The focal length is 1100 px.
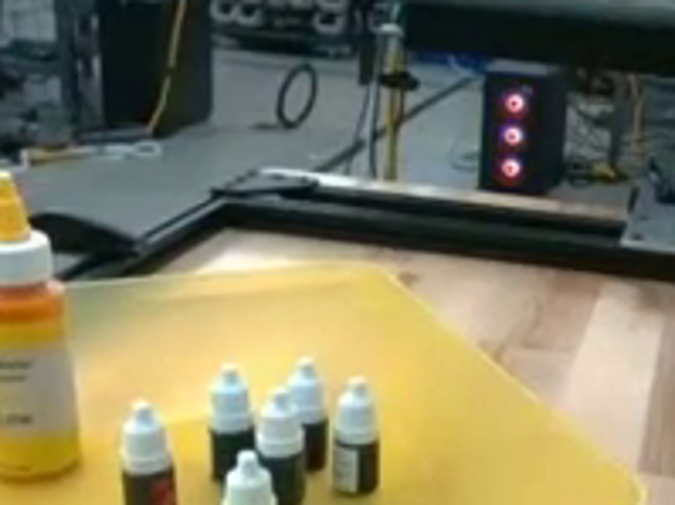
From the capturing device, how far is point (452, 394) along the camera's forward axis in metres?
0.519

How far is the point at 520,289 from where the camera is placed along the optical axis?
82.4 centimetres

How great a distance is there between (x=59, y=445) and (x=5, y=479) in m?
0.027

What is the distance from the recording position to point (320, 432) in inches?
22.05

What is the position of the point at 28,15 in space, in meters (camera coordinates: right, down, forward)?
(-1.103, -0.865, 4.542)

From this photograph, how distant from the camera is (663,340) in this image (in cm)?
71.9

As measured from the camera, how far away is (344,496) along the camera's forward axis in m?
0.546

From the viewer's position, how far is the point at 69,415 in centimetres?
53.7

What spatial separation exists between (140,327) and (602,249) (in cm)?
46.4

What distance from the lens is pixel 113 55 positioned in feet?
14.492

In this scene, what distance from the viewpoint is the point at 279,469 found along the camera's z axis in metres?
0.537

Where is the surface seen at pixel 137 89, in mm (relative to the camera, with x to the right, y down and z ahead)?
(-719, -600, 4497)

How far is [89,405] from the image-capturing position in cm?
56.6

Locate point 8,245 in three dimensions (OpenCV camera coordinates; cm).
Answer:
(-13.3, -0.1, 50.3)
